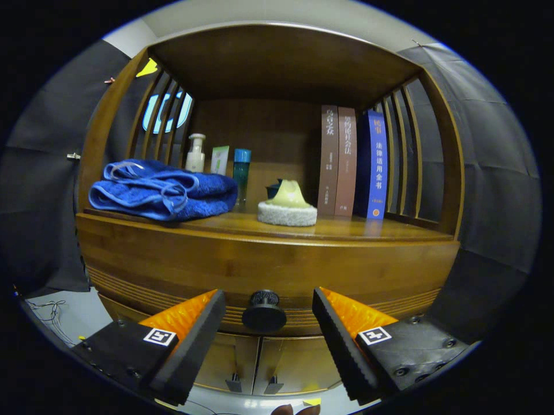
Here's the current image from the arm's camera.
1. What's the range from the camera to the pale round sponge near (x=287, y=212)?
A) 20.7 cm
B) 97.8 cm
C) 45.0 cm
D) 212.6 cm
A
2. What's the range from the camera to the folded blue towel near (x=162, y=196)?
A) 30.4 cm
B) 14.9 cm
B
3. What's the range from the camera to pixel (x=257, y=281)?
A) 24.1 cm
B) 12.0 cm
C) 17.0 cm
C
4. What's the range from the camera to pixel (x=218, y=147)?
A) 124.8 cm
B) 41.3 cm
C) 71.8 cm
B
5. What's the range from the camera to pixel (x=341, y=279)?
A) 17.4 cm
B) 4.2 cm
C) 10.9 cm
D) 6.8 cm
A
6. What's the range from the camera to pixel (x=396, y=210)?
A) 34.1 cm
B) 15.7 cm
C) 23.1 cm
A
